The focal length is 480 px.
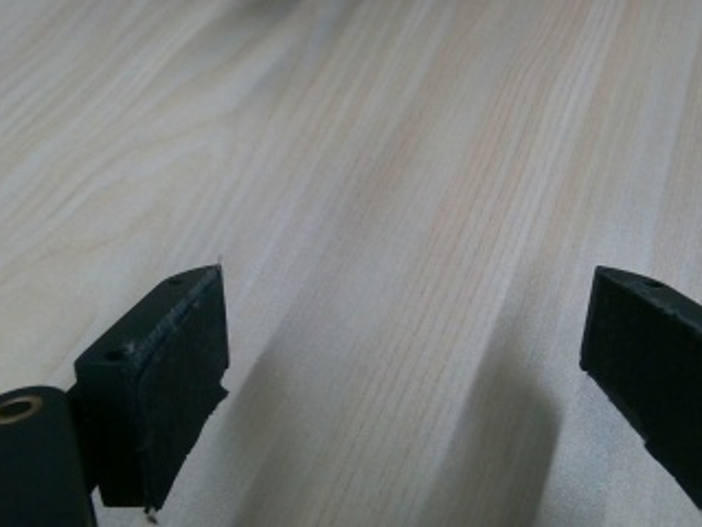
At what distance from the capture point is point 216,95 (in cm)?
15.4

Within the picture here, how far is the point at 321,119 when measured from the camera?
149 mm

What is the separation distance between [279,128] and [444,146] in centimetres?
5.1

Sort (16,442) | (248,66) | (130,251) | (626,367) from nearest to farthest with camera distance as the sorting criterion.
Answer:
(16,442) < (626,367) < (130,251) < (248,66)

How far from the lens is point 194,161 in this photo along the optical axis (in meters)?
0.142

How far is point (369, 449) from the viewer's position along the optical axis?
10.6 centimetres

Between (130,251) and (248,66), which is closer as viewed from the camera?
(130,251)

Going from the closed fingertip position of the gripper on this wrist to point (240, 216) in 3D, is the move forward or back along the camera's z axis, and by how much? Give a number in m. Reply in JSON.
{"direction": "forward", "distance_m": 0.021}

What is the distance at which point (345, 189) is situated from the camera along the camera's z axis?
0.137 meters

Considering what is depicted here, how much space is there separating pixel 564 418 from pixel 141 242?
11.6 centimetres

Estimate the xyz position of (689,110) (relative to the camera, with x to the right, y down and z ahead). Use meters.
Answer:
(0.109, -0.049, 0.149)

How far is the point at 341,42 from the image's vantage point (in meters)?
0.164

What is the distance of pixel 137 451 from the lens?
0.064m

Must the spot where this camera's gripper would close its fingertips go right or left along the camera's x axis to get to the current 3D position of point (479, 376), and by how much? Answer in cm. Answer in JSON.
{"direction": "right", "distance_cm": 1.8}

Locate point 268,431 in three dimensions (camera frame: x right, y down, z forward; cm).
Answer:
(-1.9, 3.8, 10.8)

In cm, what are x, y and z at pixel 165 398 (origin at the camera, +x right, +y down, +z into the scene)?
(-2.7, 2.0, 7.0)

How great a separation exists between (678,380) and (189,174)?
0.418 feet

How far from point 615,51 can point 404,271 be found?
0.373ft

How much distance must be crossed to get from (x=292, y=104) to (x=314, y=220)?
0.044 meters

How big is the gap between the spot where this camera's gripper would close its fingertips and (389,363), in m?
0.017

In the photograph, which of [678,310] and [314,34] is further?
[314,34]

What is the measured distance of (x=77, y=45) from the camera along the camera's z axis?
0.166 metres

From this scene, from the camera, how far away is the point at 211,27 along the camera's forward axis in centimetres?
16.9

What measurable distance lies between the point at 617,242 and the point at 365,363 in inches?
3.03

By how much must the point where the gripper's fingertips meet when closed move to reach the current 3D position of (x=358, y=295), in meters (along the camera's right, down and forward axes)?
(-0.011, 0.001, 0.010)

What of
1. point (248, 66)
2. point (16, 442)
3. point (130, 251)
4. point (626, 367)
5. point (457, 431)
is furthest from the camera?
point (248, 66)
